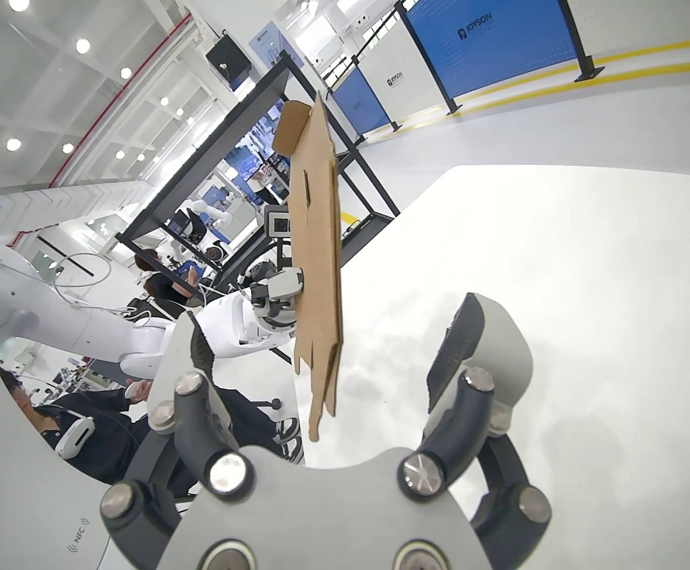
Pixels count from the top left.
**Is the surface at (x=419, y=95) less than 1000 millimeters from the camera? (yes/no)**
no

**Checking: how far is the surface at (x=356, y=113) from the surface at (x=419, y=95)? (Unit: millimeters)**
1524 millimeters

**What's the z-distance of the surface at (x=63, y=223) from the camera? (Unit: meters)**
3.84 meters

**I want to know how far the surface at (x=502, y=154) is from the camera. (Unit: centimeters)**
157 centimeters

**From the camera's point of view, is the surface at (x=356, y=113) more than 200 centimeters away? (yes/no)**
yes

